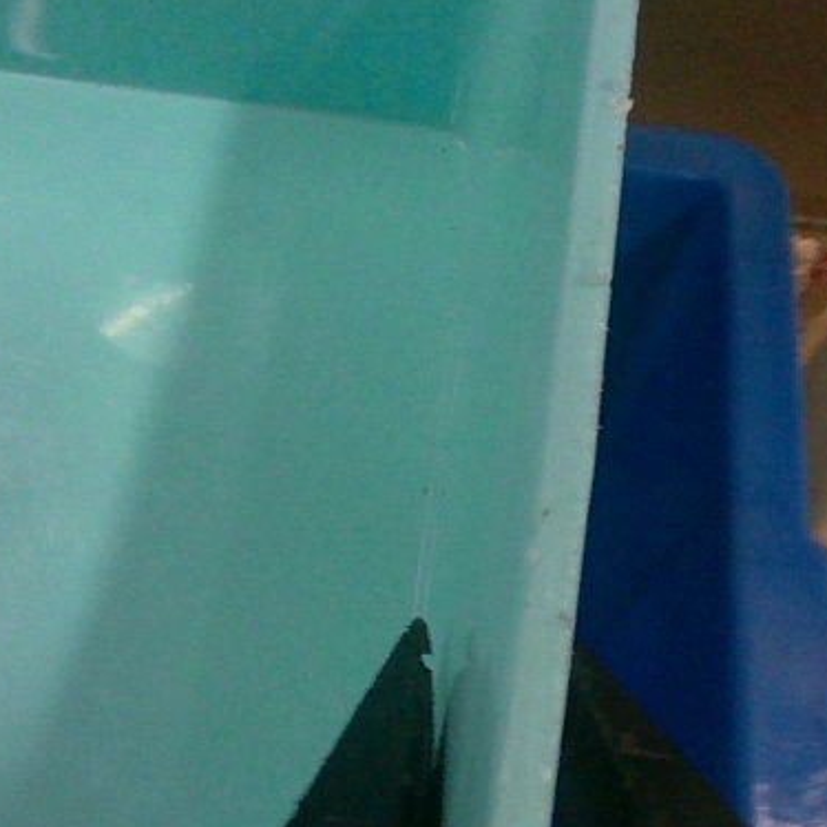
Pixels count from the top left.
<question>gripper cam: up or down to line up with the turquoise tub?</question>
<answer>Up.</answer>
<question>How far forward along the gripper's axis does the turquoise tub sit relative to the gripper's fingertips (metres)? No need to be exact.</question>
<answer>0.09 m.</answer>
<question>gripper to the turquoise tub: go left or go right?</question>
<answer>Left.</answer>
